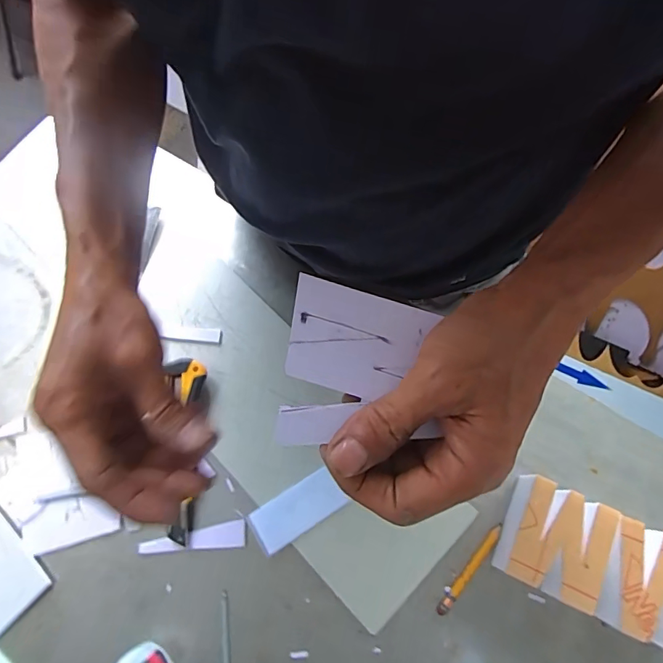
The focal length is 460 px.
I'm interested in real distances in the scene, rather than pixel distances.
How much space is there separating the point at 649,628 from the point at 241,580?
0.325m

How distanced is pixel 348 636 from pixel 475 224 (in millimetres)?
352

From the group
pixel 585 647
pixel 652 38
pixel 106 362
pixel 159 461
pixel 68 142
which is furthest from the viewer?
pixel 585 647

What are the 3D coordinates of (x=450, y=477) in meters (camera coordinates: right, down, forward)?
(0.052, 0.064, 0.203)

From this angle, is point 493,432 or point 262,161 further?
point 262,161

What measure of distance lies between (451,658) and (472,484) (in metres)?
0.279

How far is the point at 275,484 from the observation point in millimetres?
430

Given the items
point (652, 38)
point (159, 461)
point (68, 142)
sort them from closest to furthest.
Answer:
point (652, 38), point (159, 461), point (68, 142)

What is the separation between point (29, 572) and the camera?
0.415m

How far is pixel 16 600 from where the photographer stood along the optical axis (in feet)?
1.339

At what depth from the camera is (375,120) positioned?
24.8 centimetres

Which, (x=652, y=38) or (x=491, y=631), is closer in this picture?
(x=652, y=38)

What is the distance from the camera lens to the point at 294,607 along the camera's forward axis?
404 mm

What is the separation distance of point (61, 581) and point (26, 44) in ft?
6.224

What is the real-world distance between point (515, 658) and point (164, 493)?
0.336 metres

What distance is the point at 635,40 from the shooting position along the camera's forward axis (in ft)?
0.624

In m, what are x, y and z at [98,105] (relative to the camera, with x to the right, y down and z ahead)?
(-0.154, -0.150, 0.306)

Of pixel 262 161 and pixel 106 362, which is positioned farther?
pixel 262 161

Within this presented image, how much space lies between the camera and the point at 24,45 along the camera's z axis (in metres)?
1.609

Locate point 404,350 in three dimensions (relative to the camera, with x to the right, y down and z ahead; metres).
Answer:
(0.036, 0.009, 0.229)

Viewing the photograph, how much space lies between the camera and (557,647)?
0.389 metres

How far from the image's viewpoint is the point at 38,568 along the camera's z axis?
1.369 ft

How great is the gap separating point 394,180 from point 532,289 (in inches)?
4.48
